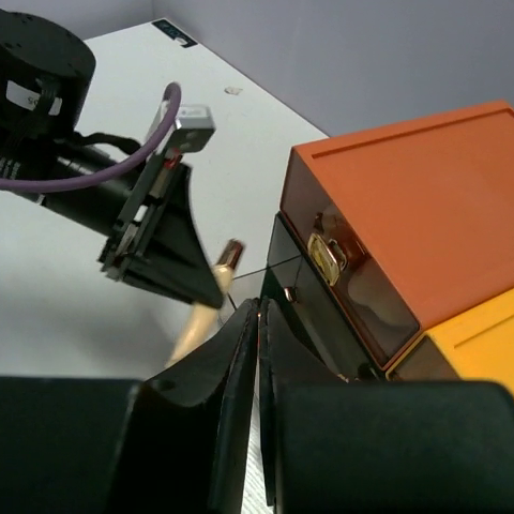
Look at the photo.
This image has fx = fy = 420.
(1) If the photo were rotated a quarter turn counterclockwise, would the small label at (19, 94) end up nearer the top or bottom?
Solution: bottom
(2) If a tool sweeps the small label at (19, 94) leftward in the camera image, does the small label at (19, 94) get closer to the gold latch at (324, 258)?
Solution: no
